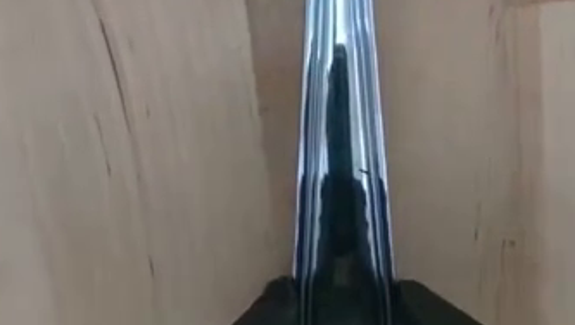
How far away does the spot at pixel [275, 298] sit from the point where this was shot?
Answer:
About 9.2 centimeters
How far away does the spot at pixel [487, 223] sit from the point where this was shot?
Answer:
About 9.8 centimeters
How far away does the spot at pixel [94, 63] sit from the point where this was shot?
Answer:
About 9.7 centimeters
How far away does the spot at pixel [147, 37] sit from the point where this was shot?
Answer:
About 9.7 centimeters
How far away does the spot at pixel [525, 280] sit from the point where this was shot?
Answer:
About 9.8 centimeters
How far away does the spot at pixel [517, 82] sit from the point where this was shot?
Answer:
About 9.6 centimeters
